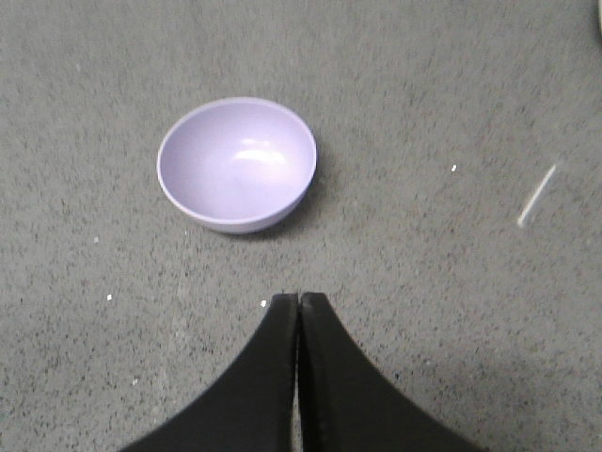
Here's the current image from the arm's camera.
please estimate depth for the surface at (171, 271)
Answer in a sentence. It's about 402 millimeters away.
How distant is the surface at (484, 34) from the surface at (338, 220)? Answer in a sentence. I get 315 millimeters.
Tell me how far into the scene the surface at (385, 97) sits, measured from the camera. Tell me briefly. 505 millimeters or so.
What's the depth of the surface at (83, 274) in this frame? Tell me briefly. Close to 404 millimeters.
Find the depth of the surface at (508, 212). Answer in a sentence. It's roughly 422 millimeters from the lens.
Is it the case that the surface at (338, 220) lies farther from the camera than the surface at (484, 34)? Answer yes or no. no
